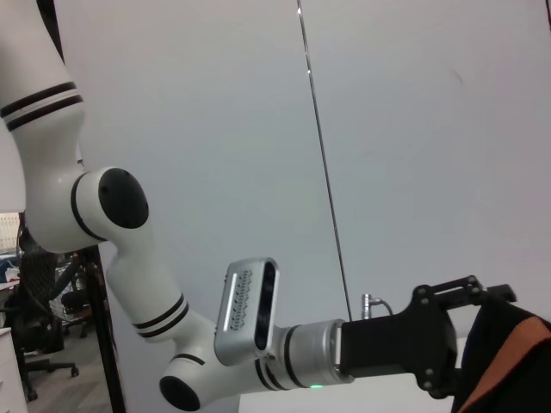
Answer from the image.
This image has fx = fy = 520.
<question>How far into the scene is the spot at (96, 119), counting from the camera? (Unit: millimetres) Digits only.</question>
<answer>840</answer>
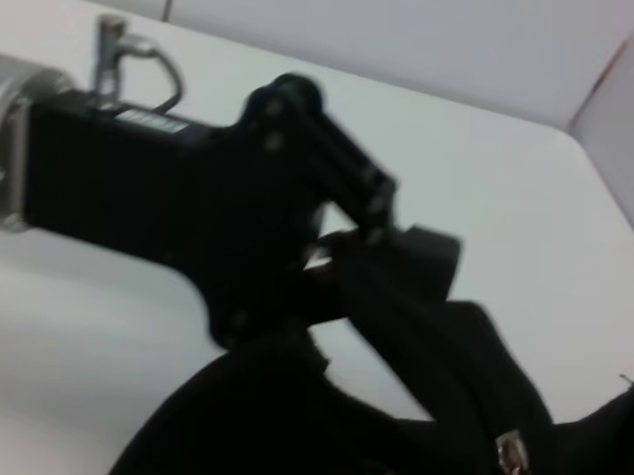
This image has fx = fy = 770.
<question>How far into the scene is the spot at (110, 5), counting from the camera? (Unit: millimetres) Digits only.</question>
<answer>645</answer>
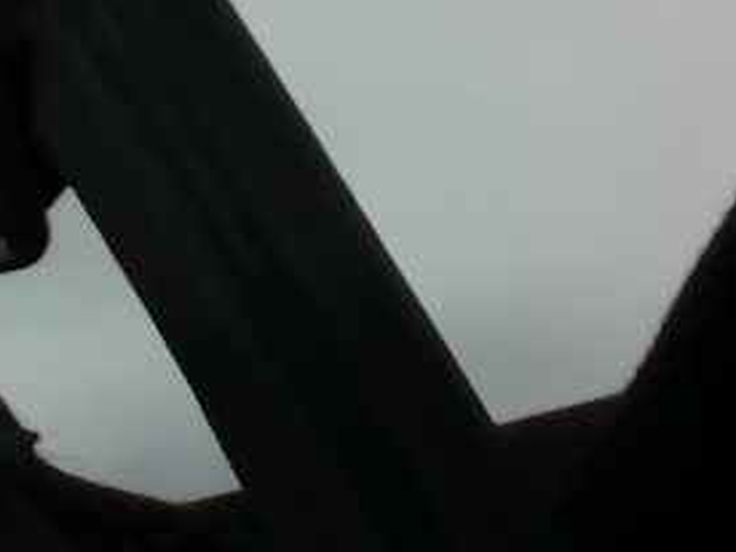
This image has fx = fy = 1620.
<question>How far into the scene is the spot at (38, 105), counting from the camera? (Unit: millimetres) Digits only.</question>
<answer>212</answer>
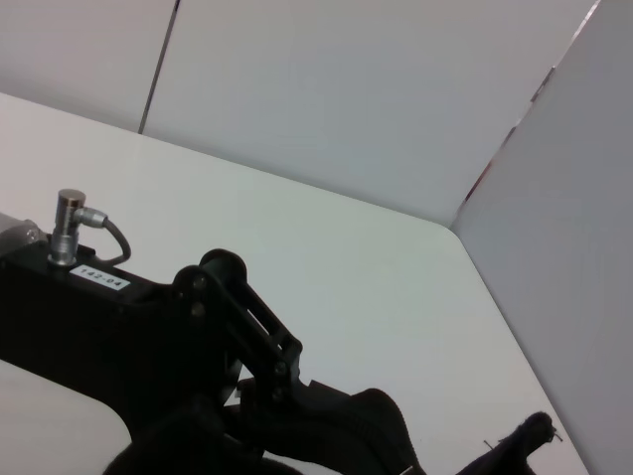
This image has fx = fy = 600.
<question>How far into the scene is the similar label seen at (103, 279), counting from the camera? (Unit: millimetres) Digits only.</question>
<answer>240</answer>
